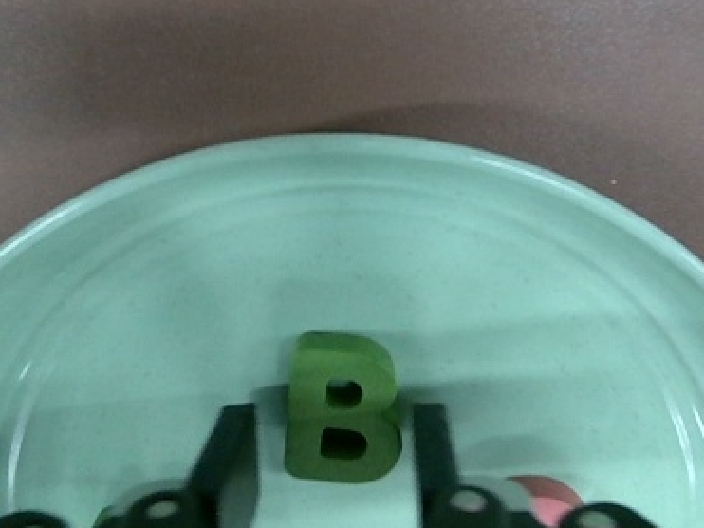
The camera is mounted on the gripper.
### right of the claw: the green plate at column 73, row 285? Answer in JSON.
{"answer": false}

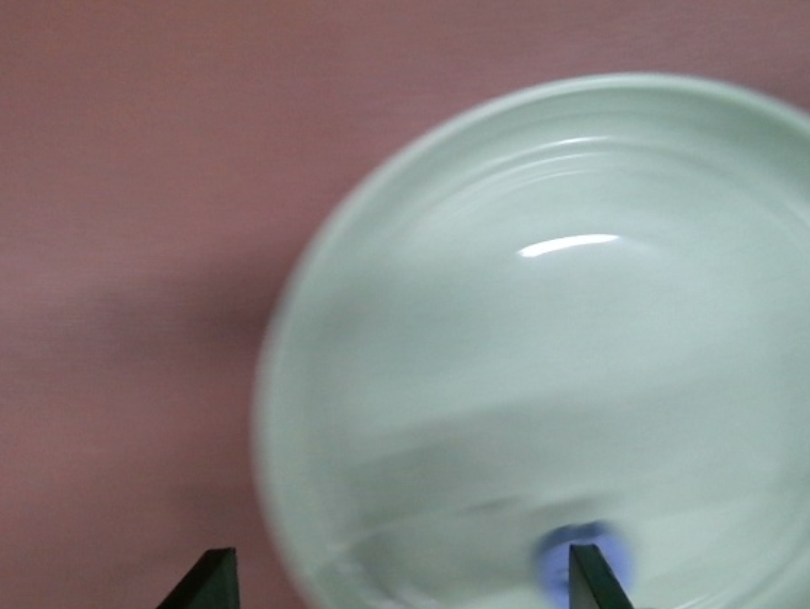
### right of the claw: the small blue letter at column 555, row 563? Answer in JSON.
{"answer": true}

